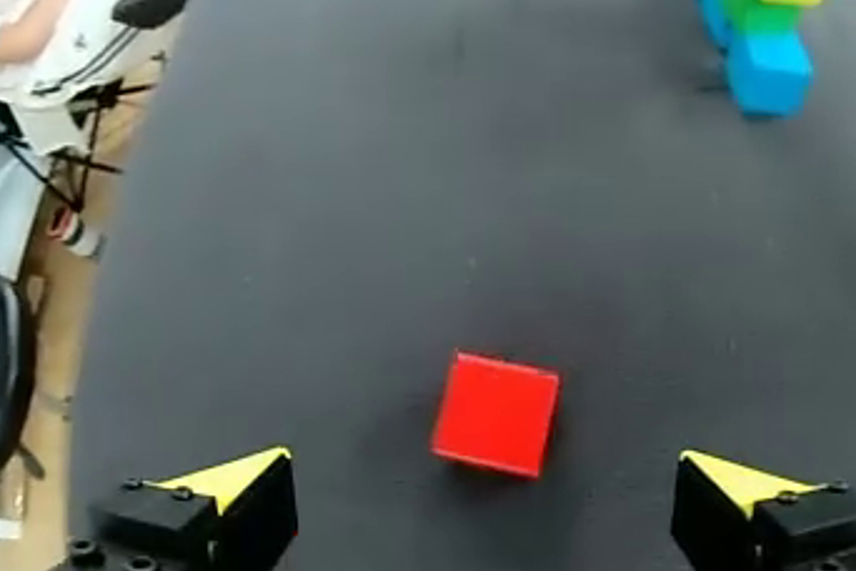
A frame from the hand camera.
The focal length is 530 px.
**Question:** 1 centimetre: is the red cube at x=494, y=419 wider than that? Yes or no?
**Answer:** Yes.

**Question:** What's the distance from my viewpoint to the green cube at x=749, y=16? Don't use digits.
**Answer:** Nineteen centimetres.

**Question:** Based on this photo, what's the distance between the red cube at x=494, y=419 and the green cube at x=749, y=16? Don't use digits.
**Answer:** Twenty centimetres.

